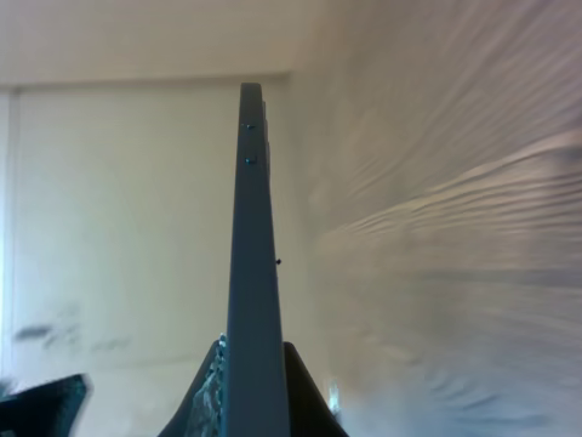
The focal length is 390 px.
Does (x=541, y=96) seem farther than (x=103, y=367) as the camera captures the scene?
No

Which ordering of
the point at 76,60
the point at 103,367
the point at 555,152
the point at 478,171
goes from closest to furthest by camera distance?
the point at 555,152 → the point at 478,171 → the point at 76,60 → the point at 103,367

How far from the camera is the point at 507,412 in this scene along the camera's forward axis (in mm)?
291

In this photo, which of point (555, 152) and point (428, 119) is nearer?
point (555, 152)

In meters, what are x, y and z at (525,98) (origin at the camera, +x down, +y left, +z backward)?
(-0.070, -0.137, -0.237)

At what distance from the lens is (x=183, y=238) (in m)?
0.870

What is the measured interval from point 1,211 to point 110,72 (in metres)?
0.391

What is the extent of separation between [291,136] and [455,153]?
65.5 cm

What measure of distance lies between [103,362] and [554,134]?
34.33 inches

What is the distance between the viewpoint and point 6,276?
80.3cm

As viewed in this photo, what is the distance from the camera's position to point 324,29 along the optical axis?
601 mm

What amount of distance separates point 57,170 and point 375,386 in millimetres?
787

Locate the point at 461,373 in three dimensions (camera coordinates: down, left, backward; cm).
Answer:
(13.3, -14.6, -34.6)

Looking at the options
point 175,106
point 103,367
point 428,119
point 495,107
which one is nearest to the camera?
point 495,107

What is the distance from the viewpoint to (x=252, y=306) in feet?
0.240

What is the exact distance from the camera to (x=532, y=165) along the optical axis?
23.9cm

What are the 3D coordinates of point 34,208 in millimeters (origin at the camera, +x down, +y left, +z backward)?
(-23, 569, -833)

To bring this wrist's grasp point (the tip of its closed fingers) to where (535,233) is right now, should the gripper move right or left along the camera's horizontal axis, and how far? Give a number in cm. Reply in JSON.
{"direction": "right", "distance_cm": 15.2}

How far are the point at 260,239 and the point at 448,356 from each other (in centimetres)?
33.5

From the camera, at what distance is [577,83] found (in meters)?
0.204

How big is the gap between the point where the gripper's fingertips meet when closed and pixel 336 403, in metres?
0.841

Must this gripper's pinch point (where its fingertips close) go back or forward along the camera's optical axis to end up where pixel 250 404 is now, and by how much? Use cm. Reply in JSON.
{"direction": "back", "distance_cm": 3.4}

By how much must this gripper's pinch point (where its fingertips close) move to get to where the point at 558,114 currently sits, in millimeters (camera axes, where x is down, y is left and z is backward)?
(-90, -149, -123)

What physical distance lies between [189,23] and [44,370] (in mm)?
749

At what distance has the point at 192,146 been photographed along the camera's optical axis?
2.957ft

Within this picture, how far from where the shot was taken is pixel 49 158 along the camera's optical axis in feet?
2.801

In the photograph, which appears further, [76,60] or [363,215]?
[76,60]
